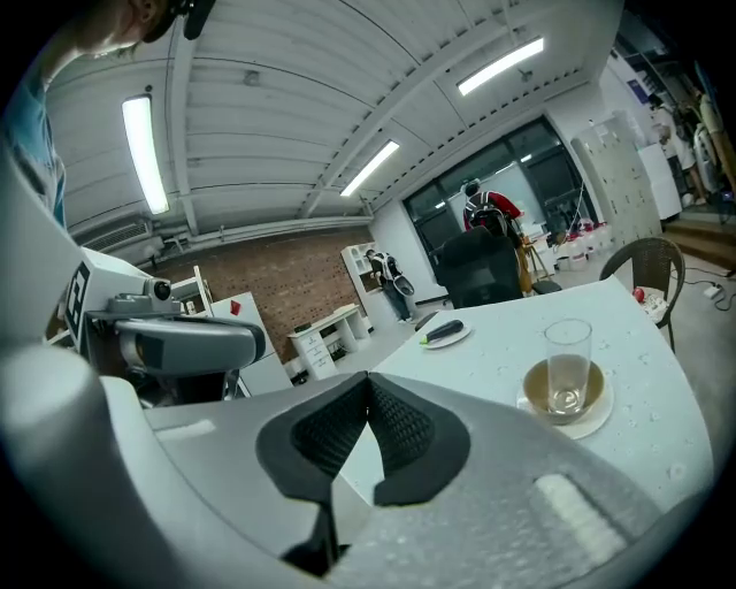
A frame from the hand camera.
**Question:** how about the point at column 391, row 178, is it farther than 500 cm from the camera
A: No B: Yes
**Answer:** A

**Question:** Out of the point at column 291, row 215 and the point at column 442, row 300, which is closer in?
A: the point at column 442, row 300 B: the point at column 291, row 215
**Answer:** B

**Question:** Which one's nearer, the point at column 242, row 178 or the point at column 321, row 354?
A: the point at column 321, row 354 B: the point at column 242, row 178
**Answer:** B

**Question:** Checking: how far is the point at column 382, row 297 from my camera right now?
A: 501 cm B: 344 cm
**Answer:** B

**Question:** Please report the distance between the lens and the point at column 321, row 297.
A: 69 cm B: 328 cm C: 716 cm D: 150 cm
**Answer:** B

